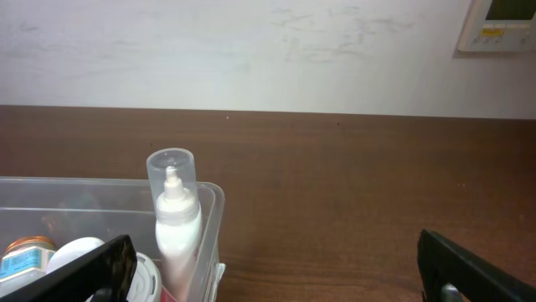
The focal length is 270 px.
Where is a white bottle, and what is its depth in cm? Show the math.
Location: (179, 226)
Endpoints: (156, 234), (201, 234)
Size in the image = 201 − 156 = 45 px
Real size ≈ 3.0 cm
Distance from the camera = focal length × real size ÷ size in the image = 270 × 3.0 ÷ 45 = 18.0 cm
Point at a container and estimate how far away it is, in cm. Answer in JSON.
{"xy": [65, 209], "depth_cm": 25.2}
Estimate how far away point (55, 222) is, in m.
0.262
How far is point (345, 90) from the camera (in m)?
0.595
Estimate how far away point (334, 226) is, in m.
0.324
